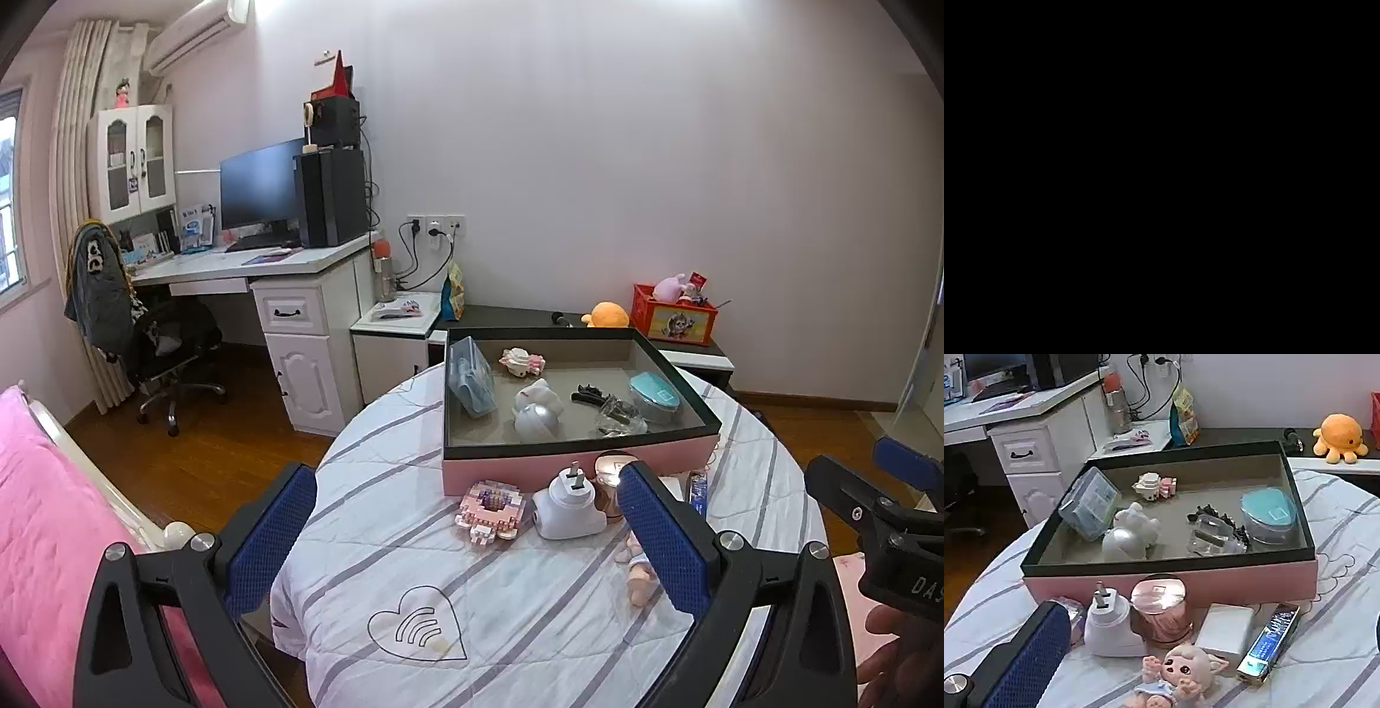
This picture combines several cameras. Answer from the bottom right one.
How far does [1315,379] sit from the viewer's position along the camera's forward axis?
127.0 centimetres

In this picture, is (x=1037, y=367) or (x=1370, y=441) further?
(x=1037, y=367)

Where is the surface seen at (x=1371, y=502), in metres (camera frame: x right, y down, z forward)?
(0.261, -0.033, 0.407)

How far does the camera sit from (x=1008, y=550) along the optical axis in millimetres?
484

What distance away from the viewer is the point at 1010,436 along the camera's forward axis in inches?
49.87

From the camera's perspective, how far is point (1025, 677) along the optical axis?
87 millimetres

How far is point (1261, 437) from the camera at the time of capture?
53.90 inches

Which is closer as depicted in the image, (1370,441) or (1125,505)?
(1125,505)

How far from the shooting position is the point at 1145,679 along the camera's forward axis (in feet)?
0.834

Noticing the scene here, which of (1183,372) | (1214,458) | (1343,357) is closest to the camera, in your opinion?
(1214,458)

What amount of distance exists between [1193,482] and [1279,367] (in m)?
1.052

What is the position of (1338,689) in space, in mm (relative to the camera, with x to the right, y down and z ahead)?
(128, 123, 235)

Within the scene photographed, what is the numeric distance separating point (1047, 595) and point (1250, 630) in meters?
0.205

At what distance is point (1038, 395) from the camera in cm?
131.3

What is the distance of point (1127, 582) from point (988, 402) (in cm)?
153.4

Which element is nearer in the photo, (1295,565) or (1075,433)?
(1295,565)

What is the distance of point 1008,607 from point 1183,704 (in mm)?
230

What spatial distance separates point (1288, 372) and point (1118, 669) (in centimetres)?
135.2

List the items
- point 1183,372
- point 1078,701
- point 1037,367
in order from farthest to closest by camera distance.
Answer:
point 1183,372 > point 1037,367 > point 1078,701

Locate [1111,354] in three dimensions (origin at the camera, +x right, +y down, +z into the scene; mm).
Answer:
(-250, -784, 1512)

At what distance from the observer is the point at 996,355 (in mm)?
1537

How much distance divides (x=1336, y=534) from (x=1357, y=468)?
83.7 cm

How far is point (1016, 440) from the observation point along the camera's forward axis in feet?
4.156
